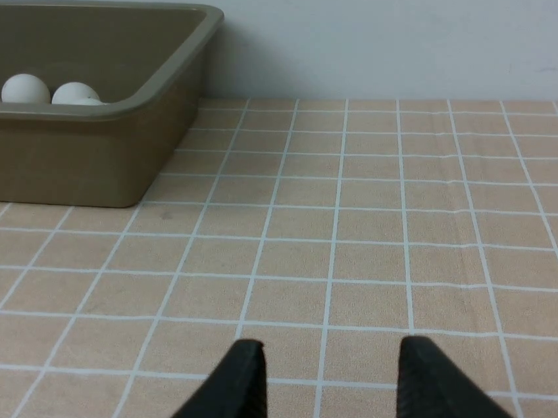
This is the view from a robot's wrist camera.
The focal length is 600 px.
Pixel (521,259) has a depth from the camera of thirty-eight centimetres.
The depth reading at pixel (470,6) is fifty-three centimetres.
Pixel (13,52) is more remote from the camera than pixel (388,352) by twenty-six centimetres.
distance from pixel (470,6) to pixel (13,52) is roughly forty-two centimetres
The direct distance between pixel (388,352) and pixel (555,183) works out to twenty-two centimetres.
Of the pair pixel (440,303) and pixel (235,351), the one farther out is pixel (440,303).
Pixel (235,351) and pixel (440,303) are twenty-six centimetres apart.
